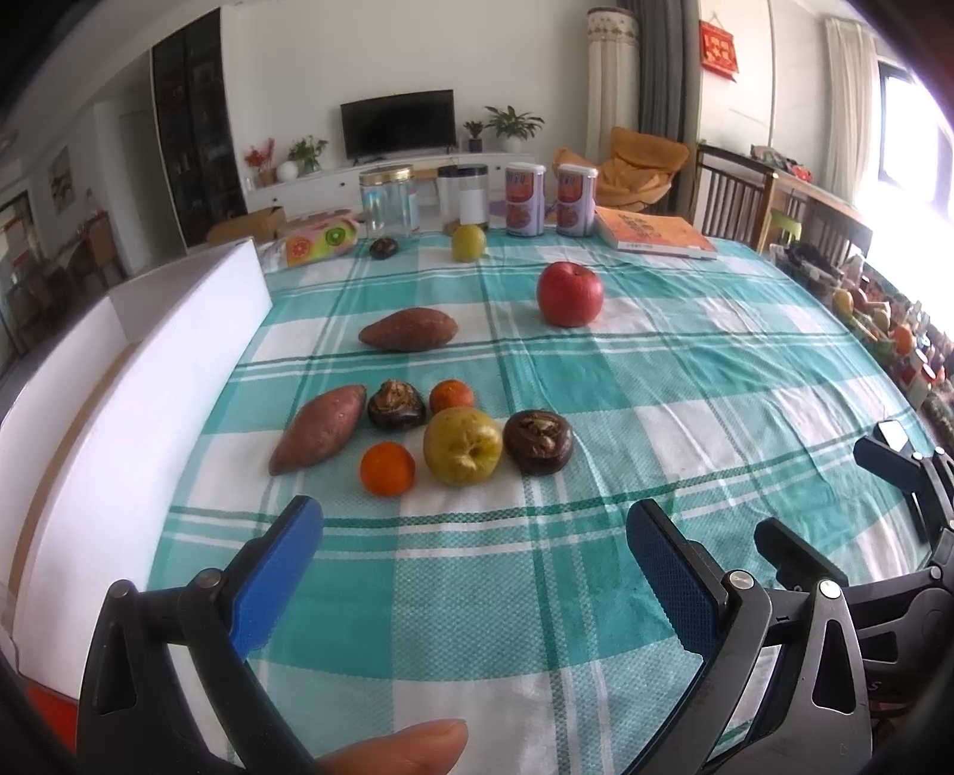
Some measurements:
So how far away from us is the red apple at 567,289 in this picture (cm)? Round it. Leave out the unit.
32
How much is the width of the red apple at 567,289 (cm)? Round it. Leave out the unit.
6
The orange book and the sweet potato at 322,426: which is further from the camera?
orange book
